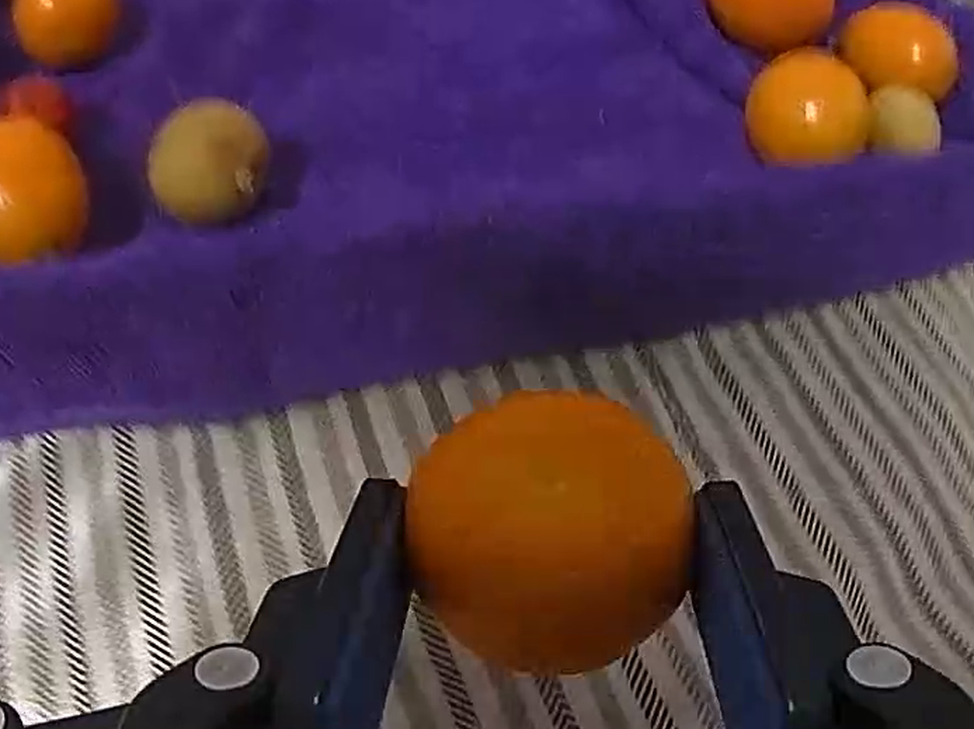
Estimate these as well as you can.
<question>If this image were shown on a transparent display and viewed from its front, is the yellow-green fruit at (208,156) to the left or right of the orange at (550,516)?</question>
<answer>left</answer>
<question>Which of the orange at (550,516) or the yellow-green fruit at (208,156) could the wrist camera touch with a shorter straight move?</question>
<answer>the orange</answer>
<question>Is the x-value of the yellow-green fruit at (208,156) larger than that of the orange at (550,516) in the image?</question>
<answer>no</answer>
